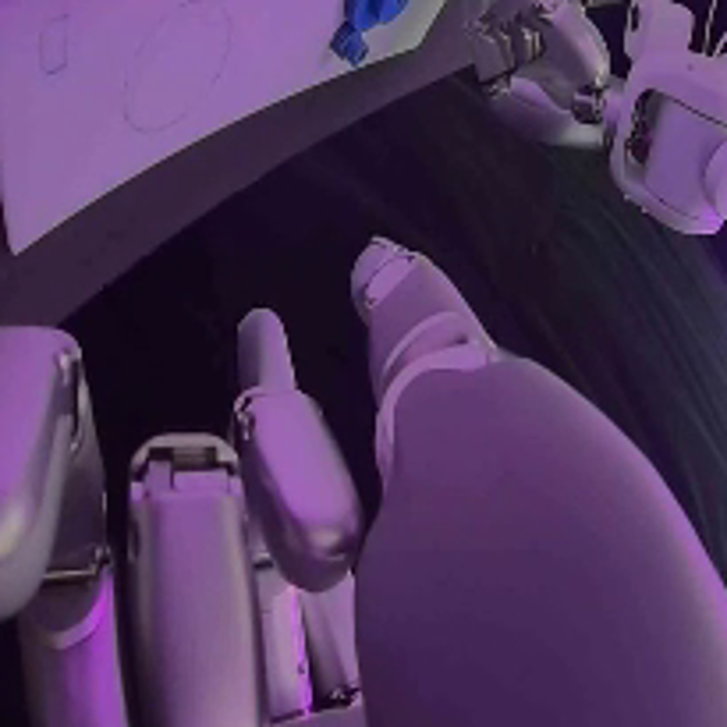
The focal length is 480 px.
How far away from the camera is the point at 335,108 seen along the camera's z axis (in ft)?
1.361

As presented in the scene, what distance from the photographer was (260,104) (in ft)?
0.965

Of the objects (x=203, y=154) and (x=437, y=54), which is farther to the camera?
(x=437, y=54)

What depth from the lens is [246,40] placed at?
23.0cm

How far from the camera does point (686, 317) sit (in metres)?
1.785

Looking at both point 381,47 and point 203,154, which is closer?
point 203,154

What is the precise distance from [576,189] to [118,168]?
169.2 cm

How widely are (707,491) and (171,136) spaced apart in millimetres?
1831

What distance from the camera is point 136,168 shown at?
0.231 metres

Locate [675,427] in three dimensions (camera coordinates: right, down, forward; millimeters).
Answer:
(1070, 157, 1427)

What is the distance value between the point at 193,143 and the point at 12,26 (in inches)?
6.36

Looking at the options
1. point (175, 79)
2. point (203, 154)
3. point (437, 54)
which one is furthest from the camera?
point (437, 54)

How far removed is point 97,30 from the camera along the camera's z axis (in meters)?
0.149

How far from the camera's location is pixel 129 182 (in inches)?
9.88

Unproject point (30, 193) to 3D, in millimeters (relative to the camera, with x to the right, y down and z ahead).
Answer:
(-144, -62, 177)

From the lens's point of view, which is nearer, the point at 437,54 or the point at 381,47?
the point at 381,47

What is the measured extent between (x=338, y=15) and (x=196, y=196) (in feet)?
0.458

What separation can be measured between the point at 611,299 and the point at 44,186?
5.246ft

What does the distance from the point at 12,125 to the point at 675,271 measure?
2.344 m

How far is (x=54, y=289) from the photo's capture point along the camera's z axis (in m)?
0.249

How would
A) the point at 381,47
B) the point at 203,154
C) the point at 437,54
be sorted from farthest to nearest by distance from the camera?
the point at 437,54
the point at 381,47
the point at 203,154

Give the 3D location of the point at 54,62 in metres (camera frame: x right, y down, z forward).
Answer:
(-0.111, -0.089, 0.143)

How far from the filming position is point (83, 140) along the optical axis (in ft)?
0.604
